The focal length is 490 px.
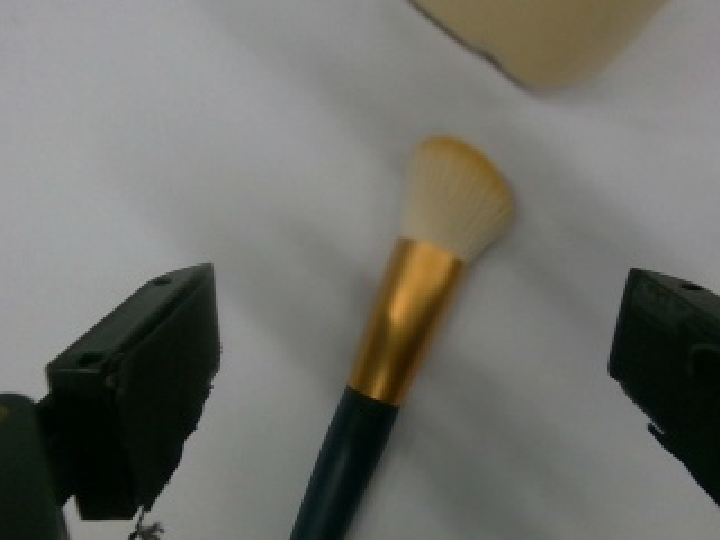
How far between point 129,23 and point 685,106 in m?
0.19

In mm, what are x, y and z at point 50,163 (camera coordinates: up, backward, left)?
(34, -158, 99)

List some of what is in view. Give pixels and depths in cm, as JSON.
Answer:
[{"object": "cup", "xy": [543, 34], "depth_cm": 12.9}, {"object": "makeup brush", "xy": [412, 295], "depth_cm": 13.8}]

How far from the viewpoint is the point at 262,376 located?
15.1 centimetres

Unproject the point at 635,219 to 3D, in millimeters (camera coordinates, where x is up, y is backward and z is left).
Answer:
(16, -157, -90)

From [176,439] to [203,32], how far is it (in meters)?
0.14

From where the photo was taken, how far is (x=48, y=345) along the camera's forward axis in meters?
0.15

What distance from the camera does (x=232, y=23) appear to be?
163 mm

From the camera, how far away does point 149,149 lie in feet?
0.52

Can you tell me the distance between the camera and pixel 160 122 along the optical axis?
0.523 ft

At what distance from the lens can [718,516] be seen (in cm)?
14.7

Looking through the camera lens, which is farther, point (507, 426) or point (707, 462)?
point (507, 426)

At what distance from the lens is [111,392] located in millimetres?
62

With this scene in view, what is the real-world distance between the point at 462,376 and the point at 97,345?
111mm

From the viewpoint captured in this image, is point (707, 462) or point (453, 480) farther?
point (453, 480)

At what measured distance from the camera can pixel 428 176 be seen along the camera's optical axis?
0.14m

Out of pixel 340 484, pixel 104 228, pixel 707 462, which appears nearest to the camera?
pixel 707 462
